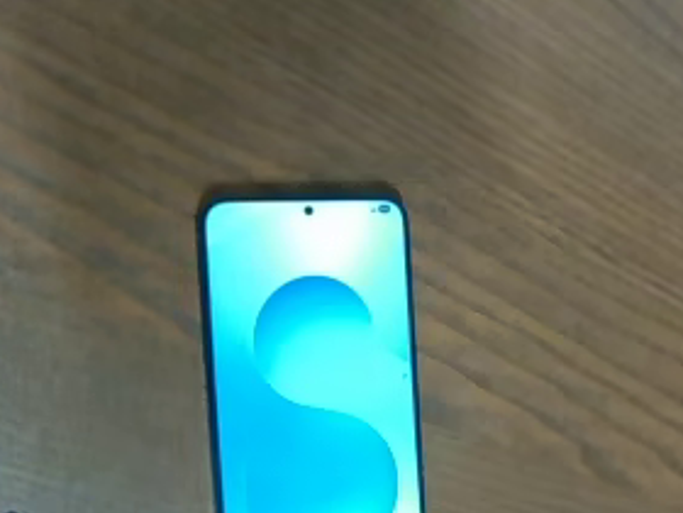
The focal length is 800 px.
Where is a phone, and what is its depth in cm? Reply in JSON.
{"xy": [306, 269], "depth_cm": 27.3}
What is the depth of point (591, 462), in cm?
33.7
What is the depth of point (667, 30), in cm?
35.5
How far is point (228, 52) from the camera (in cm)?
27.1
